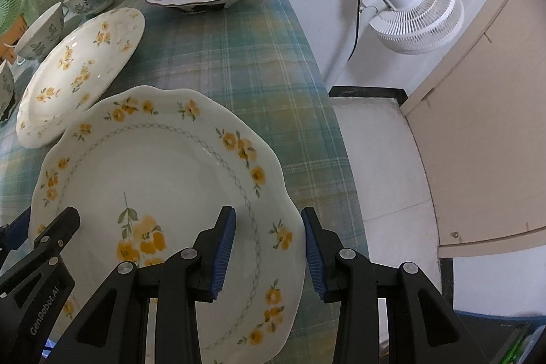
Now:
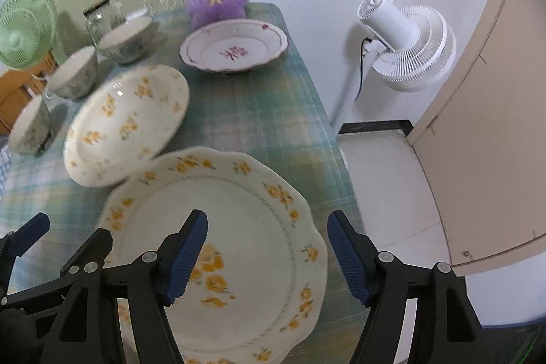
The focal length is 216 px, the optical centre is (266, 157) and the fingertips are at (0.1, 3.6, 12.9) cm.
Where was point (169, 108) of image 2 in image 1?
[119, 47]
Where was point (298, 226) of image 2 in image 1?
[264, 194]
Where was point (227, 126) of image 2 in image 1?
[188, 65]
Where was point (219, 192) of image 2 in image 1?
[162, 145]
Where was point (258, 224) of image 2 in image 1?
[209, 189]
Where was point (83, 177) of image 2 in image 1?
[27, 138]
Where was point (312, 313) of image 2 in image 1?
[283, 323]
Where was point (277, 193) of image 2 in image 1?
[234, 144]
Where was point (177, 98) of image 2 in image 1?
[130, 37]
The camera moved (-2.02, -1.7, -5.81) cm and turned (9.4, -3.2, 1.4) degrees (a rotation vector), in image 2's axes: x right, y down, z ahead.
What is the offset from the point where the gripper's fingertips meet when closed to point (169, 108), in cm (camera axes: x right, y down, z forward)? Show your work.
Same point in image 1: (119, 47)
Lens distortion: too large to triangulate
Depth by eye ≈ 23.4 cm
Right of the camera ≈ -11.6 cm
Down from the camera ≈ -5.9 cm
Offset = (right, down, depth) − fingertips = (-11.6, -5.9, 23.4) − (0.1, 3.6, 12.9) = (-11.7, -9.5, 10.5) cm
Between the fingers? no
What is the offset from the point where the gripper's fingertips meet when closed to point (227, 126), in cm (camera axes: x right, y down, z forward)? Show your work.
Same point in image 1: (188, 65)
Lens distortion: too large to triangulate
Depth by eye ≈ 25.9 cm
Right of the camera = (x − centre x) × depth / focal length = (227 − 266) × 25.9 / 216 = -4.7 cm
Down from the camera = (y − centre y) × depth / focal length = (126 − 157) × 25.9 / 216 = -3.7 cm
Offset = (right, down, depth) − fingertips = (-4.7, -3.7, 25.9) − (0.1, 3.6, 12.9) = (-4.8, -7.3, 13.0) cm
Between the fingers? no
